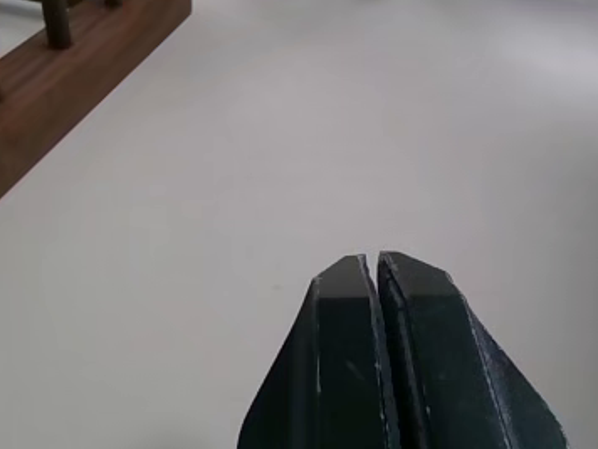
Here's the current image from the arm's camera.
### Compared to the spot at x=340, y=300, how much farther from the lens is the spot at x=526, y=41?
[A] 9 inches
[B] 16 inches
[A] 9 inches

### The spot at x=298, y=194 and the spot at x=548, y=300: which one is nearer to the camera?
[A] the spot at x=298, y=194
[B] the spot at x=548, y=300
[B] the spot at x=548, y=300

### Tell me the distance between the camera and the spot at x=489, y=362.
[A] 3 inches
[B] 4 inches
[A] 3 inches

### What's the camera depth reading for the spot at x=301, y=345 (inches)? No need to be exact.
3 inches.

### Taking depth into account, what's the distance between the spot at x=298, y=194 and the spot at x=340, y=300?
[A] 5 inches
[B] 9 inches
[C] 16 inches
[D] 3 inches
[A] 5 inches

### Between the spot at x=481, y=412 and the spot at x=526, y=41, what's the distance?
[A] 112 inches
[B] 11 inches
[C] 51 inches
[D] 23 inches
[B] 11 inches

